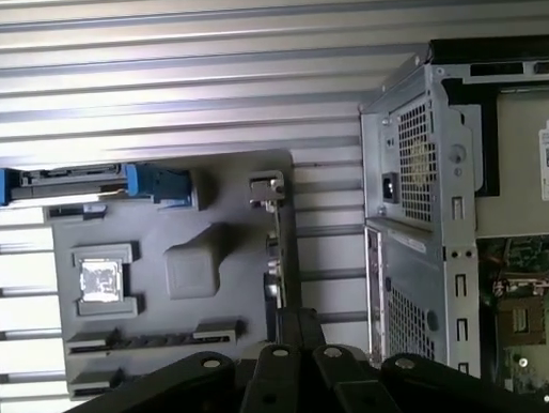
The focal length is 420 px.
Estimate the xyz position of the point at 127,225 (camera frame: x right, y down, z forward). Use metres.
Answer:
(-0.129, 0.016, 0.370)

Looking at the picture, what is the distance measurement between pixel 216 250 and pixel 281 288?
0.256 ft

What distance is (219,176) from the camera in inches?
14.51

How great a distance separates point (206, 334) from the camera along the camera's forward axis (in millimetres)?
358

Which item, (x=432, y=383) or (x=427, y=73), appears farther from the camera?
(x=427, y=73)

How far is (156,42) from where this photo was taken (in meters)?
0.37

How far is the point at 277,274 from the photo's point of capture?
0.30 meters

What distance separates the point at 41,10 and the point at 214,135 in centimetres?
19.3

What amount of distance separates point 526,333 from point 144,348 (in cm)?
33.2

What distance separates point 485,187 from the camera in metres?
0.21

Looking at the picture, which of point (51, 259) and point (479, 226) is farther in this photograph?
point (51, 259)

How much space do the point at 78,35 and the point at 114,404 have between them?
0.37 meters

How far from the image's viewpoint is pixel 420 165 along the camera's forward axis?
267 mm

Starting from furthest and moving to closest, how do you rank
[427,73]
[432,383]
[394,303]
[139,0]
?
[139,0], [394,303], [427,73], [432,383]

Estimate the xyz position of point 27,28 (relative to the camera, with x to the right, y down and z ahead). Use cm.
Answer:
(-22.3, -16.0, 36.8)

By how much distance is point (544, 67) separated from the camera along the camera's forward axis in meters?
0.21

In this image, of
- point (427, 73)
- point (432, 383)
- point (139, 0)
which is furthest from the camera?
point (139, 0)

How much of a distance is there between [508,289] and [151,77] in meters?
0.37

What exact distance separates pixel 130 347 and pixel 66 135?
196 mm

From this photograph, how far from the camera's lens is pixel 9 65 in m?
0.37

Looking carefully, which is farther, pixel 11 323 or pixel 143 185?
pixel 11 323

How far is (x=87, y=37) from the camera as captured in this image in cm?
36.9

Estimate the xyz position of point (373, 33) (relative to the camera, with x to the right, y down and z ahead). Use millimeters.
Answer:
(87, -153, 369)
